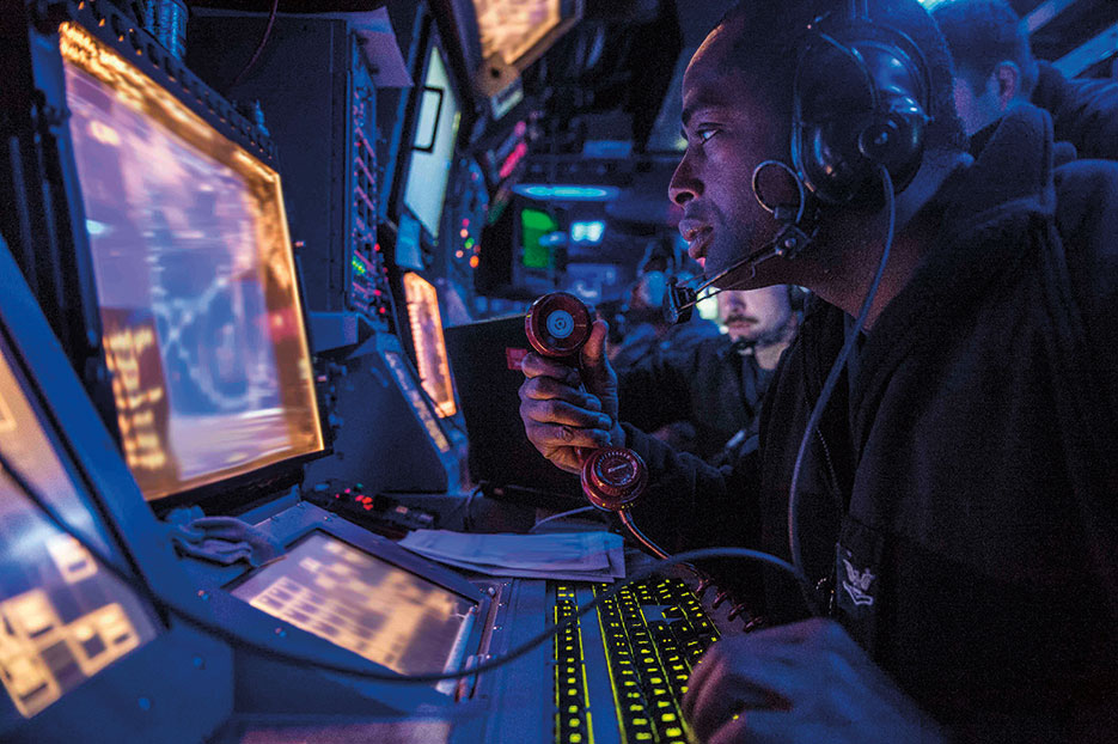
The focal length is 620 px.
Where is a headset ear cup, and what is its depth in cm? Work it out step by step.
Position in the image: (859, 111)
Edges: (847, 202), (871, 23)
Apparent size = sqrt((871 - 847)^2 + (202 - 23)^2) = 181 px
Physical size: about 12.1 cm
Depth = focal length * physical size / apparent size = 620 * 12.1 / 181 = 41.4 cm
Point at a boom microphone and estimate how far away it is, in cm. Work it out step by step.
Position in the image: (776, 247)
Edges: (665, 321), (808, 196)
Apparent size = sqrt((808 - 665)^2 + (321 - 196)^2) = 190 px
Physical size: about 13.6 cm
Depth = focal length * physical size / apparent size = 620 * 13.6 / 190 = 44.4 cm
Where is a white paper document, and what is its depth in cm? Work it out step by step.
Position in the image: (525, 554)
Edges: (401, 544), (623, 561)
Apparent size = sqrt((623 - 401)^2 + (561 - 544)^2) = 223 px
Physical size: about 20.2 cm
Depth = focal length * physical size / apparent size = 620 * 20.2 / 223 = 56.2 cm
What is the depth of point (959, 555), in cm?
34.4
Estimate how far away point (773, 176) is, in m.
0.457
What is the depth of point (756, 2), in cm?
47.6
